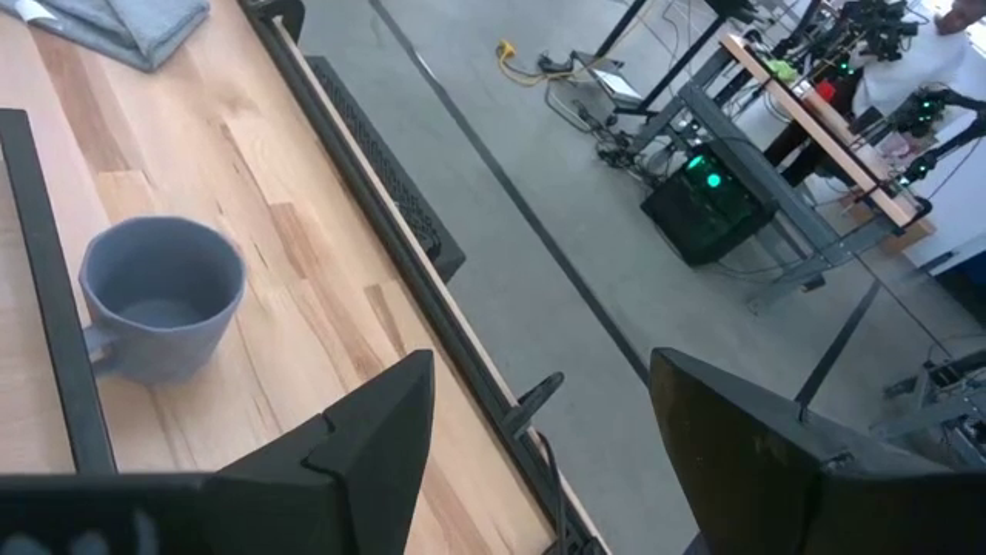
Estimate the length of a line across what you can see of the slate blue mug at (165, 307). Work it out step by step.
Real span ≈ 11.7 cm
Edge pixels: (155, 216), (173, 381)
Span in the image = sqrt((173 - 155)^2 + (381 - 216)^2) = 166 px
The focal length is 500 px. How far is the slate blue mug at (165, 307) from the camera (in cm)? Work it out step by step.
Depth = focal length * real span / span in the image = 500 * 11.7 / 166 = 35.2 cm
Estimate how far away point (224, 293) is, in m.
0.351
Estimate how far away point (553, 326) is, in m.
1.859
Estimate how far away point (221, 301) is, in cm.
35.7
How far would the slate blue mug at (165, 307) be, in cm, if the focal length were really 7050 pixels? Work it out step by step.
Depth = focal length * real span / span in the image = 7050 * 11.7 / 166 = 496.9 cm
